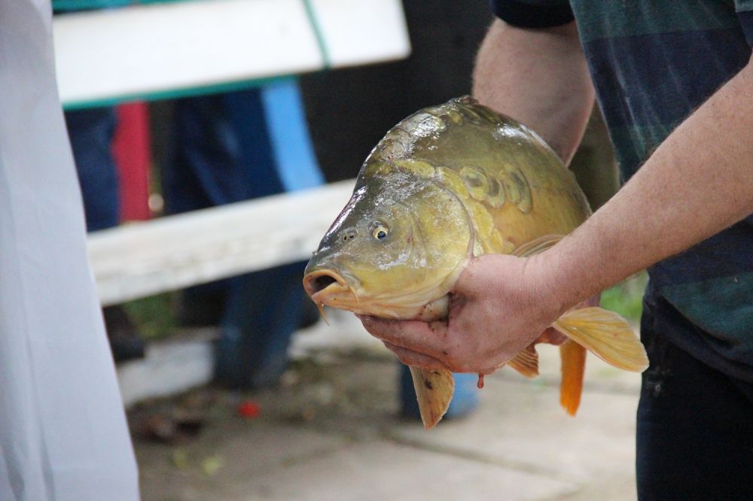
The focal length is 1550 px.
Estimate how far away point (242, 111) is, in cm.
335.8
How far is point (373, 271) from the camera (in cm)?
178.6
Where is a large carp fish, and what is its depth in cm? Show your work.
Location: (454, 223)
Opposite edges: (364, 166), (644, 368)
Size in pixels = √((644 − 364)² + (368 − 166)²) = 345 px
Real size ≈ 41.2 cm
Depth = focal length × real size / size in pixels = 1550 × 41.2 / 345 = 185.1 cm
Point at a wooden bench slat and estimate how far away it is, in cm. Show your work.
Location: (212, 243)
Opposite edges: (95, 272), (348, 198)
Size in pixels = √((348 − 95)² + (272 − 198)²) = 264 px
Real size ≈ 47.2 cm
Depth = focal length × real size / size in pixels = 1550 × 47.2 / 264 = 277.1 cm
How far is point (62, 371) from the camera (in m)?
1.900
